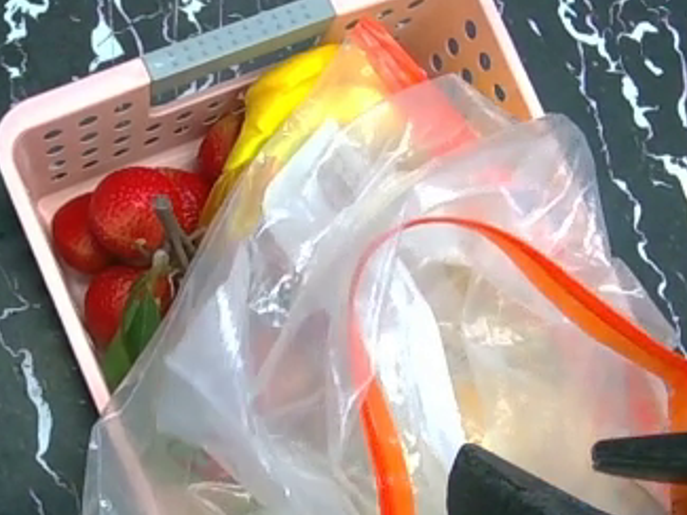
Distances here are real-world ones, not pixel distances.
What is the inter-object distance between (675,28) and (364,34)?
0.240 m

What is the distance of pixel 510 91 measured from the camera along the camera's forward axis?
0.363 metres

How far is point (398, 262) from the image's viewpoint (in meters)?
0.268

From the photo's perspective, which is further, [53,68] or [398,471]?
[53,68]

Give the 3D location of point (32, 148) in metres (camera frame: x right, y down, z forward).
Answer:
(-0.119, -0.042, 0.310)

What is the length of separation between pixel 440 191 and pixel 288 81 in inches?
4.17

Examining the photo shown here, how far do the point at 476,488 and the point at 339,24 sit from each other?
0.254 meters

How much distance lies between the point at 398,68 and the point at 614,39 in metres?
0.200

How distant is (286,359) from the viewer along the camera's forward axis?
245mm

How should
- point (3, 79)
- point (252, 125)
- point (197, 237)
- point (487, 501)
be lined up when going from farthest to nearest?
1. point (3, 79)
2. point (252, 125)
3. point (197, 237)
4. point (487, 501)

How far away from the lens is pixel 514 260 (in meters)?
0.264

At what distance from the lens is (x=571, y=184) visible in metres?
0.280

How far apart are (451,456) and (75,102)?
18.3cm

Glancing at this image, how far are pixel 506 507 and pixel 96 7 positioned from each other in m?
0.350

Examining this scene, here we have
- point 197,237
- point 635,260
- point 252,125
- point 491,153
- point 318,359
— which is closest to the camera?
point 318,359

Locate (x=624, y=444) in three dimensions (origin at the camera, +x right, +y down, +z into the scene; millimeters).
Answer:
(78, 53, 241)

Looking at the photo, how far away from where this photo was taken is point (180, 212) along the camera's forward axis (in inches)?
13.17

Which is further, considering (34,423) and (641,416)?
(34,423)

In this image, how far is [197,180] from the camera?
1.190 ft

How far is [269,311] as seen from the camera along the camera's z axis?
0.245m

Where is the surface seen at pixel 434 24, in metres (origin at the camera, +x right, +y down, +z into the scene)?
(0.038, -0.101, 0.384)

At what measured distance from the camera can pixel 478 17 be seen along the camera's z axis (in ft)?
1.196

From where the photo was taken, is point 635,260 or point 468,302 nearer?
point 468,302
